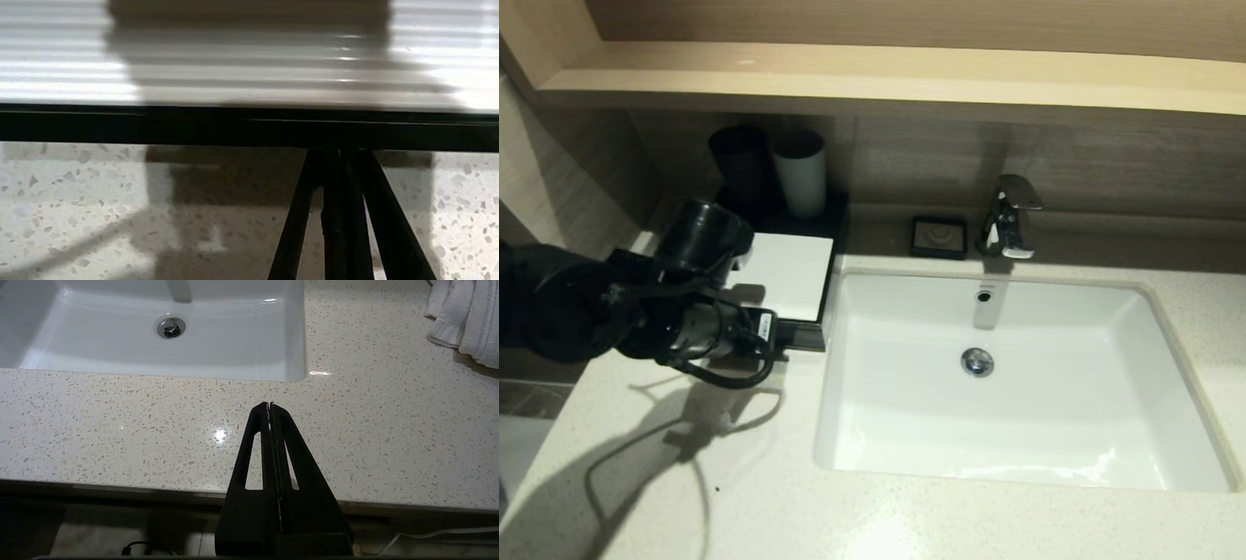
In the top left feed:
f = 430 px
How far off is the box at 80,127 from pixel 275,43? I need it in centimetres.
5.3 cm.

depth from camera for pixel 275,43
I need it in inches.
4.3 in.

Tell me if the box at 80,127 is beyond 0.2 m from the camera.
Nope.

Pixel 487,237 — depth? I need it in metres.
0.170 m.

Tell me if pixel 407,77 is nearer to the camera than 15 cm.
Yep.

